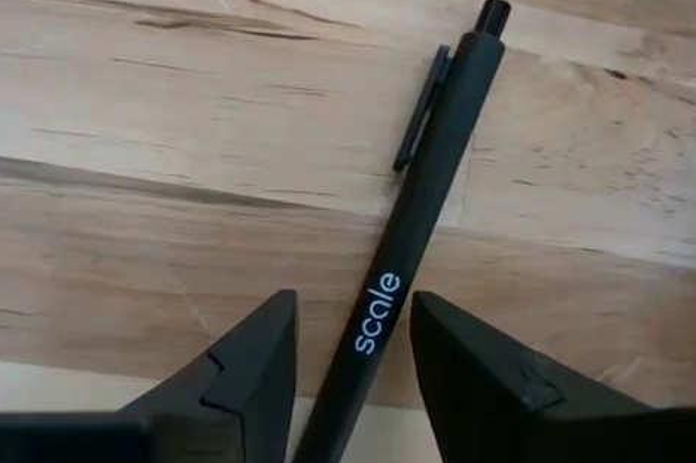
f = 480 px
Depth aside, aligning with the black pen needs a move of 21 mm right and 51 mm up.
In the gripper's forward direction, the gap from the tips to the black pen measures 11 mm.
